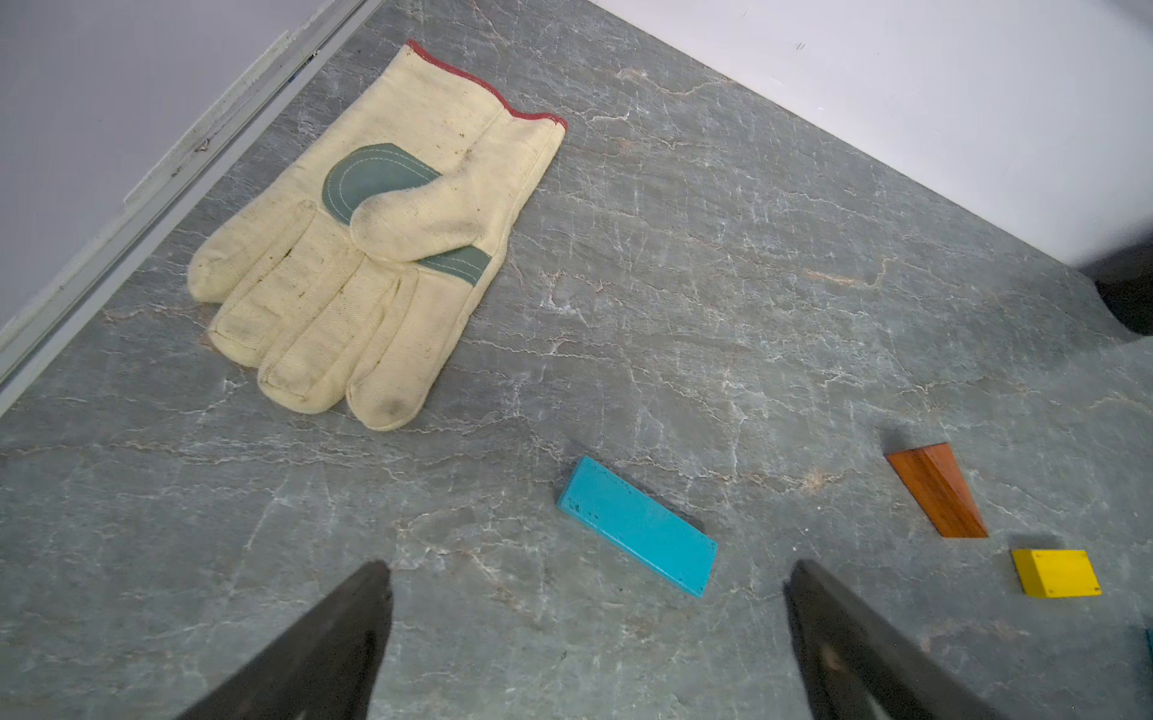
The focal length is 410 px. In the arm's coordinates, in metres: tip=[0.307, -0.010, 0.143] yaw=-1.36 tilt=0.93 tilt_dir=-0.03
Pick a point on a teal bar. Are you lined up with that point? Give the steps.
Teal bar: pixel (602, 501)
Going straight down, the gripper lands at: (507, 566)
Error right in the picture ≈ 0.047 m
Error up in the picture ≈ 0.030 m
Picture right, in the arm's axes = (cos(yaw), sin(yaw)) = (cos(-1.36), sin(-1.36)) = (0.209, -0.978)
Picture up, in the arm's axes = (-sin(yaw), cos(yaw)) = (0.978, 0.209)
Move = error right · picture right + error up · picture up = 0.047 · (0.209, -0.978) + 0.030 · (0.978, 0.209) = (0.039, -0.040) m
Target = tip + move = (0.307, -0.010) + (0.039, -0.040) = (0.346, -0.050) m
Length of the move = √(0.039² + (-0.040)²) = 0.056 m
Lined up (within 0.02 m)? 0.056 ≥ 0.02, so no
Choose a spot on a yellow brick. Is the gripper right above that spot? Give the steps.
Yellow brick: pixel (1054, 573)
Going straight down, the gripper lands at: (507, 566)
Error right in the picture ≈ 0.386 m
Error up in the picture ≈ -0.010 m
Picture right, in the arm's axes = (cos(yaw), sin(yaw)) = (cos(-1.36), sin(-1.36)) = (0.209, -0.978)
Picture up, in the arm's axes = (-sin(yaw), cos(yaw)) = (0.978, 0.209)
Move = error right · picture right + error up · picture up = 0.386 · (0.209, -0.978) + (-0.010) · (0.978, 0.209) = (0.071, -0.380) m
Target = tip + move = (0.307, -0.010) + (0.071, -0.380) = (0.378, -0.390) m
Length of the move = √(0.071² + (-0.380)²) = 0.387 m
Lined up (within 0.02 m)? 0.387 ≥ 0.02, so no
